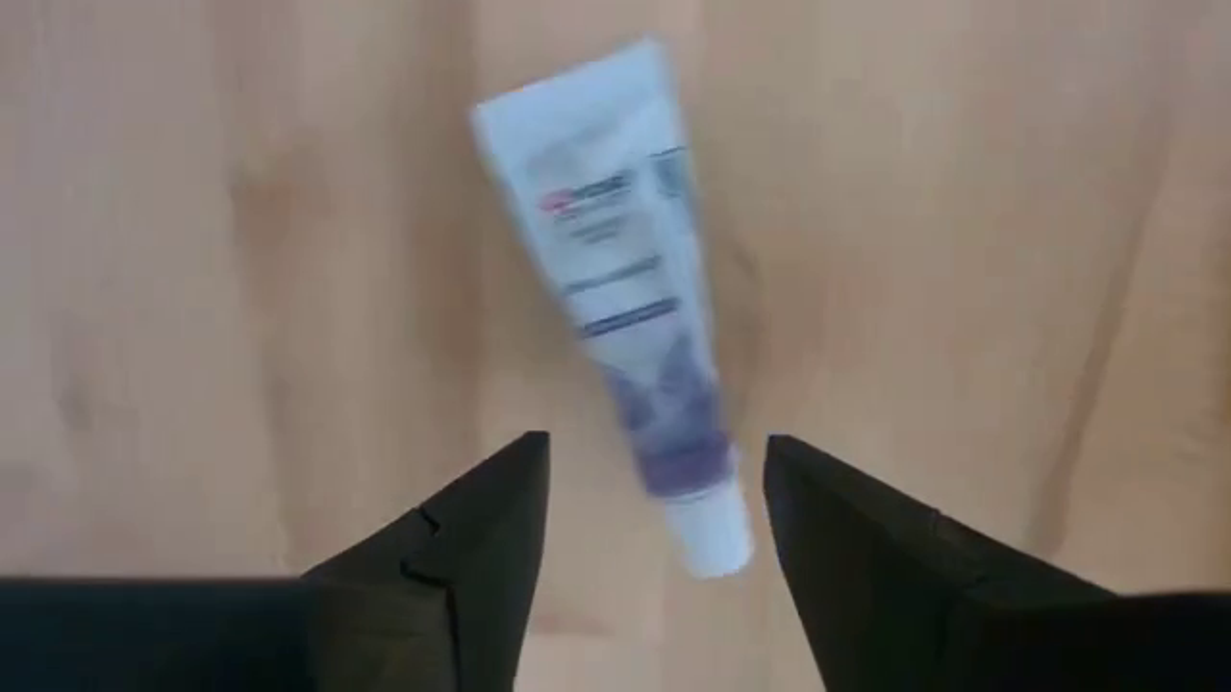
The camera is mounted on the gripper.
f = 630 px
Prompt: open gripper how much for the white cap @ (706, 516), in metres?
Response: 0.015 metres.

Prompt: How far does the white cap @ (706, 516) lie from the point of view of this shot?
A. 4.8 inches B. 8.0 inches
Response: A

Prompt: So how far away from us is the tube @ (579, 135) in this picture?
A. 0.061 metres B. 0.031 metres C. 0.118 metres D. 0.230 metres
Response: C

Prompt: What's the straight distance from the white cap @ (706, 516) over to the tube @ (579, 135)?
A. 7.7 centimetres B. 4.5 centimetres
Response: A

